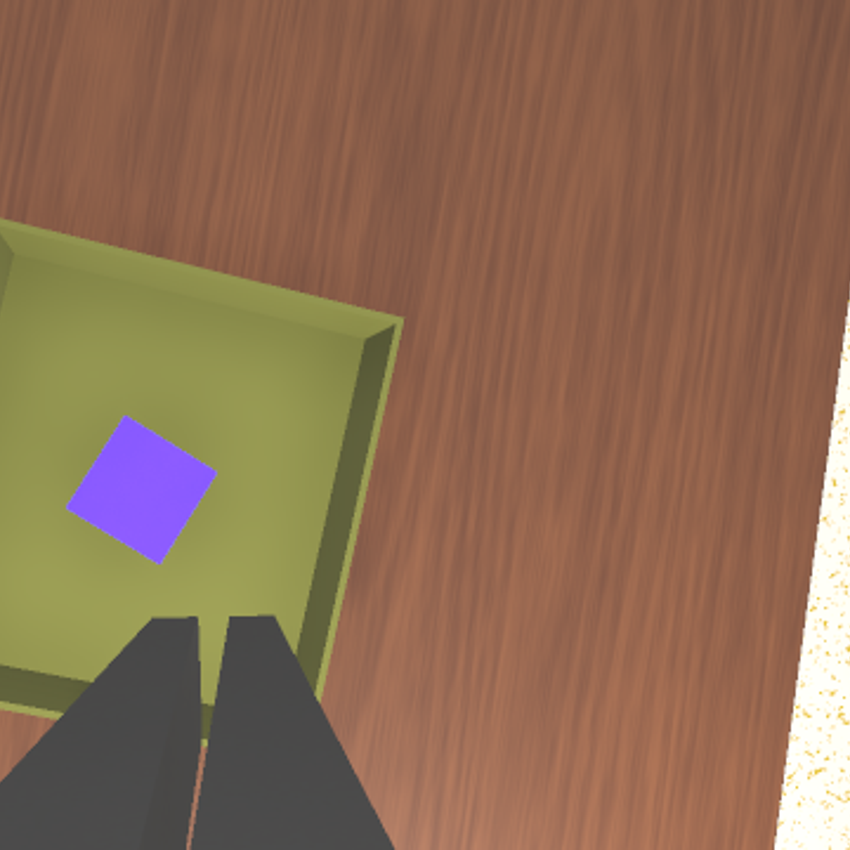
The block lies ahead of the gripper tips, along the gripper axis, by 292 mm.
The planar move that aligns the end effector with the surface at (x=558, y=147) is 133 mm to the right and 81 mm up.
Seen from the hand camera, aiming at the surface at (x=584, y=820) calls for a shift down.
